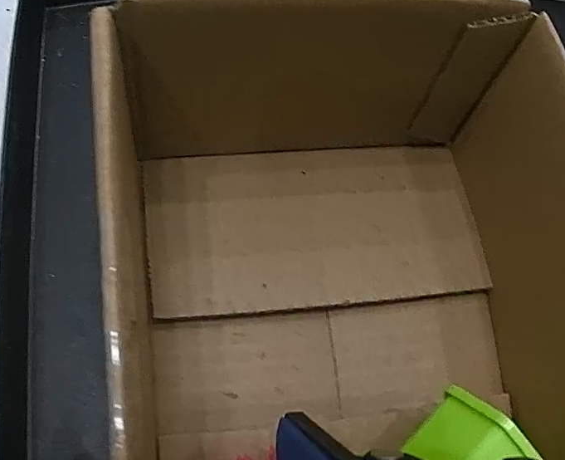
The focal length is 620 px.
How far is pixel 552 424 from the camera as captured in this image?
20.1 cm

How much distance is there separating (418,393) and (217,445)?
82 mm

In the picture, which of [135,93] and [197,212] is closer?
[135,93]

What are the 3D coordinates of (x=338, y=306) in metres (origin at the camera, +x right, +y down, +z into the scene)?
(0.023, 0.030, 0.245)

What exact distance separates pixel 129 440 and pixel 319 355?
0.121 meters

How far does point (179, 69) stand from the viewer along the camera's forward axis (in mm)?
211

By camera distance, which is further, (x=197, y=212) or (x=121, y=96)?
(x=197, y=212)

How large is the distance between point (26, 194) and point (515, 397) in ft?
0.721

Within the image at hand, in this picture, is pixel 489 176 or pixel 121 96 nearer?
pixel 121 96

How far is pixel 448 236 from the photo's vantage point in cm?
26.1

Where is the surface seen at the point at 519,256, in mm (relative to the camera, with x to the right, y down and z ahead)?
(94, 9, 230)

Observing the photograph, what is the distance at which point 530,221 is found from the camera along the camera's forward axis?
0.728ft

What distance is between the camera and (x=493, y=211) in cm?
25.0

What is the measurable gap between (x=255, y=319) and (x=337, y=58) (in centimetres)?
10.3

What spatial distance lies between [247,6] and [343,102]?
0.064m

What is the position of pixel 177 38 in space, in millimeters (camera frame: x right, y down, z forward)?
(-33, -64, 197)

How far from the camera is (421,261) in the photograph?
10.01 inches

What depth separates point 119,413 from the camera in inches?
4.99

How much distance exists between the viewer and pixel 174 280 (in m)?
0.237

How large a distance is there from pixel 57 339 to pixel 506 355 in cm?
18.3

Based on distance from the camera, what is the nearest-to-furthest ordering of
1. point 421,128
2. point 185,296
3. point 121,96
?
point 121,96, point 185,296, point 421,128

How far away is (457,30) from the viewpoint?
207 millimetres

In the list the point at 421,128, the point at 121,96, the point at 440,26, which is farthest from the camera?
the point at 421,128
